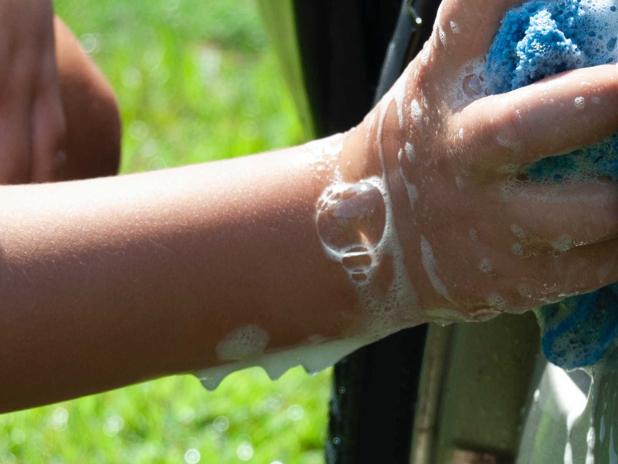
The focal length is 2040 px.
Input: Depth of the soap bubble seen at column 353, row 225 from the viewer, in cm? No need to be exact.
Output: 71 cm.
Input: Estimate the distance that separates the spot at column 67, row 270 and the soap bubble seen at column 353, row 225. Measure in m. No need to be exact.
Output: 0.10 m.
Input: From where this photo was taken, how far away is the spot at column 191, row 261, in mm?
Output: 705 mm.
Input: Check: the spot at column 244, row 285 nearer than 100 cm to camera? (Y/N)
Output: Y.
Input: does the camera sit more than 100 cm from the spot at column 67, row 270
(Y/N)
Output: N.
